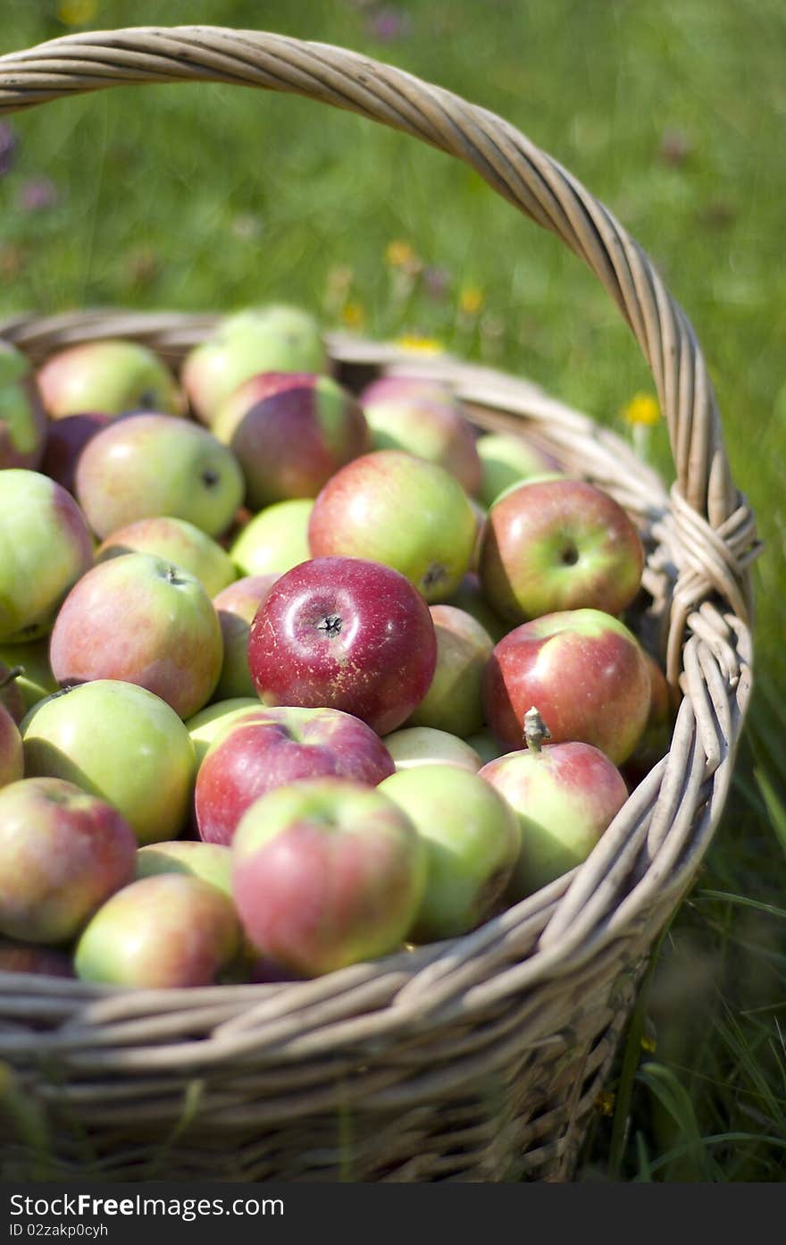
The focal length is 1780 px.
**Question:** From where this photo was taken, how far away is the apple at pixel (281,762)? In cm, please. A rough figure will do.
**Answer:** approx. 61 cm

**Question:** For the surface at (337,424) and the surface at (3,493), how much farther from the camera is the first? In cm, please. A rough figure will do.
**Answer:** approx. 11 cm

**Question:** By what amount is the green apple at pixel (116,752) deeper than the surface at (348,888)? In cm, please. A rough figure will do.
**Answer:** approx. 10 cm

**Question:** Could you estimate how far the surface at (151,715) is from the camera? In cm, please. A rough figure will do.
**Answer:** approx. 65 cm

